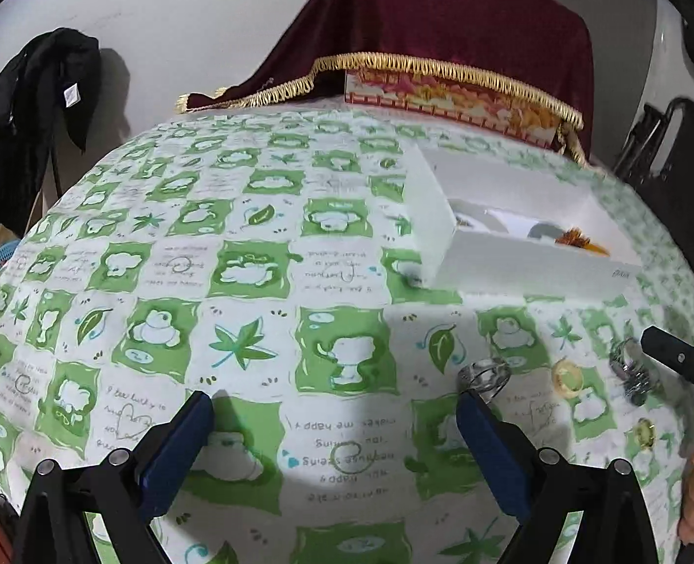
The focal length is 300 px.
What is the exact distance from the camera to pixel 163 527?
0.225 feet

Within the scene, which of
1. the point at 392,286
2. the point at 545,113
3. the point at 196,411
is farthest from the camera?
the point at 545,113

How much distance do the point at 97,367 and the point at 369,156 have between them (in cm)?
27.5

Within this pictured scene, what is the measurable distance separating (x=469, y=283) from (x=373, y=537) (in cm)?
13.6

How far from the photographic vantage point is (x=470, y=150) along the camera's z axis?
0.323 meters

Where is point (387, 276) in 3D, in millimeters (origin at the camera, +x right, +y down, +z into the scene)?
(22, -3, 166)

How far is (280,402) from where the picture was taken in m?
0.112

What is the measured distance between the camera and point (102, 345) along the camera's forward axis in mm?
115

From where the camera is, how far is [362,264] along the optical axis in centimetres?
16.9

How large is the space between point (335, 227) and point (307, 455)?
0.438ft

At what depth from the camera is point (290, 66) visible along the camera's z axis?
0.387 metres

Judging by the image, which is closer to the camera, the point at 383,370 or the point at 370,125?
the point at 383,370

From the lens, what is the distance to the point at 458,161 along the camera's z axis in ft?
0.659

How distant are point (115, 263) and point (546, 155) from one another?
571 millimetres

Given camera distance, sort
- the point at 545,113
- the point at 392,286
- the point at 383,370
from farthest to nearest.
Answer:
the point at 545,113 > the point at 392,286 > the point at 383,370

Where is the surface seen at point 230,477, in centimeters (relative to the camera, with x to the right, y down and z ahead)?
(-4.3, 7.2, 8.9)

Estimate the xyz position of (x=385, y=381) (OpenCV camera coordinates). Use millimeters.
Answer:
(17, 42, 124)

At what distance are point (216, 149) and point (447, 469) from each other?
32.4cm

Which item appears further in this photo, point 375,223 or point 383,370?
point 375,223

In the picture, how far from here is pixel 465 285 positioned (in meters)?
0.164

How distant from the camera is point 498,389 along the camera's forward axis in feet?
0.397

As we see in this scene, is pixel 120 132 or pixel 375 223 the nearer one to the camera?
pixel 375 223

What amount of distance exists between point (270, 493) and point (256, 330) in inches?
2.85
